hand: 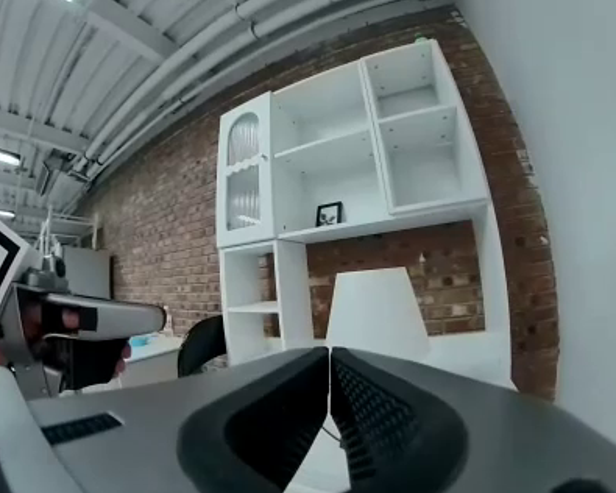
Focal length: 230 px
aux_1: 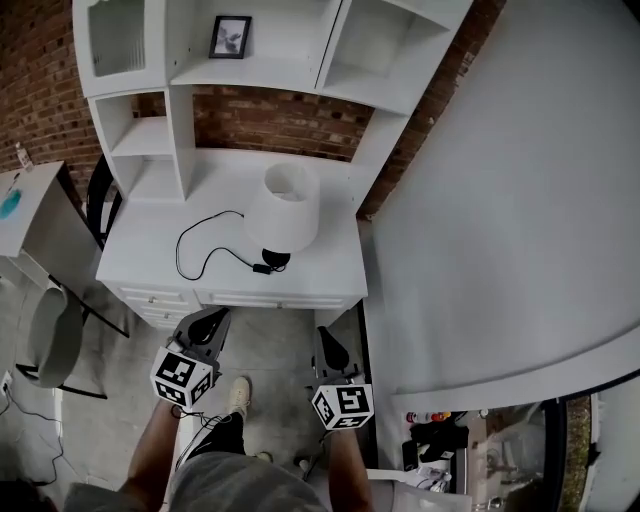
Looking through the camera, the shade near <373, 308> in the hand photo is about 42.1 cm away.
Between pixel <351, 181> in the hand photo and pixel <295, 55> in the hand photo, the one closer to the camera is pixel <351, 181> in the hand photo.
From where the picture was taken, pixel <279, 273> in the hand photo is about 82.6 cm away.
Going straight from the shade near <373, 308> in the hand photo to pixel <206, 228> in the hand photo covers 132.4 cm.
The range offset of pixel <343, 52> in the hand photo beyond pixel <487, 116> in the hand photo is 35.1 cm.
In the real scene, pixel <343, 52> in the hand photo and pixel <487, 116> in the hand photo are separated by 88.9 cm, point to point.
